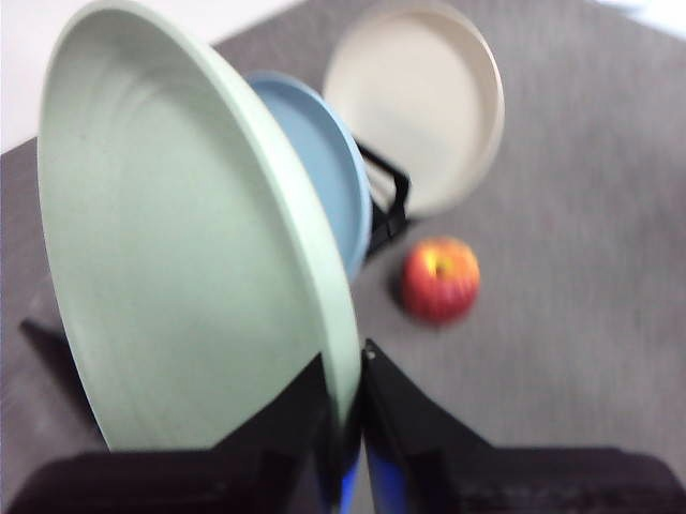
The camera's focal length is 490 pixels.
- Please tell me the depth of the apple @ (x=440, y=280) as seen from the camera. (in centimeters)
- It's roughly 41.0 cm from the lens.
- How much is the distance from the point at (x=36, y=436) to the apple @ (x=440, y=280) in centimeters?
- Around 36.4 cm.
- How far do you reckon the point at (x=477, y=104) is from the point at (x=432, y=182) in centimeters?
- That's roughly 8.6 cm.
- I'm checking: the point at (x=36, y=436) further than 90 cm from the camera? Reply YES or NO.
- NO
- Depth estimate for the point at (x=432, y=182), please. (in centimeters)
- About 49.8 cm from the camera.
- Depth of the point at (x=546, y=168) from the viewer in centimeters?
- It's about 57.3 cm away.
- Say the depth of the point at (x=477, y=104). (in centimeters)
- It's 45.2 cm away.
